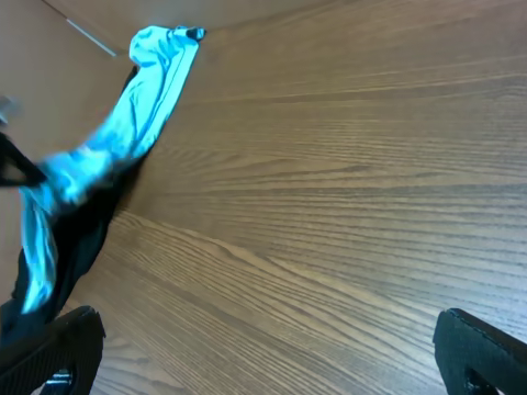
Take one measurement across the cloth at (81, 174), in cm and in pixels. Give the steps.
True span ≈ 49.0 cm
Edges: (24, 261), (179, 27)
Span in the image = √((179 − 24)² + (261 − 27)²) = 281 px
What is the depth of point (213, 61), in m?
0.63
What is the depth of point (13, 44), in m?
0.81
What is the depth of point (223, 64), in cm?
61.0
